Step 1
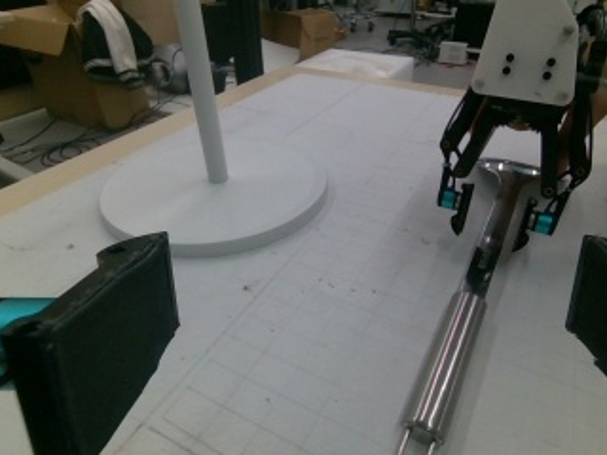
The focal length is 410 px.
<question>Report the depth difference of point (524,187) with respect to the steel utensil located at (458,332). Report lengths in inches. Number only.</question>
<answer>5.0</answer>
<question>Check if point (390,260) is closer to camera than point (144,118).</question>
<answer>yes</answer>
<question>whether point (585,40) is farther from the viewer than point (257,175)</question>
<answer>no</answer>
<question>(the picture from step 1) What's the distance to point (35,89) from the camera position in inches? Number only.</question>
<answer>95.6</answer>
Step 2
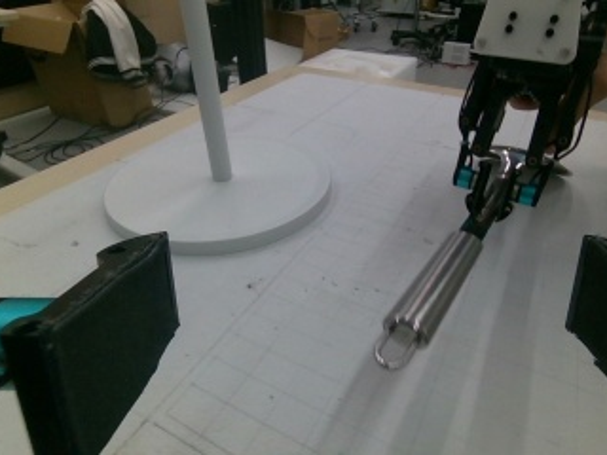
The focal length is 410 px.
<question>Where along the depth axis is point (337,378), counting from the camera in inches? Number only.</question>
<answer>9.1</answer>
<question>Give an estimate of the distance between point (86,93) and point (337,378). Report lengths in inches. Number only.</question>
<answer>91.3</answer>
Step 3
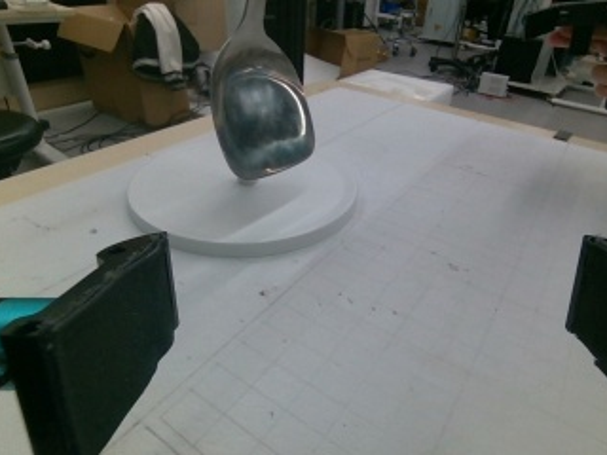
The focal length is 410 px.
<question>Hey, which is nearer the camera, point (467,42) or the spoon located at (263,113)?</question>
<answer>spoon located at (263,113)</answer>
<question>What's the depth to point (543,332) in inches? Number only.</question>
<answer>10.1</answer>
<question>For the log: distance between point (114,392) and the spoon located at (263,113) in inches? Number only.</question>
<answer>9.1</answer>
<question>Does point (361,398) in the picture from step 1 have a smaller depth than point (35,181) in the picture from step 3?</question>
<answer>yes</answer>
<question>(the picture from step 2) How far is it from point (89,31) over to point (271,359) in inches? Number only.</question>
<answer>82.4</answer>
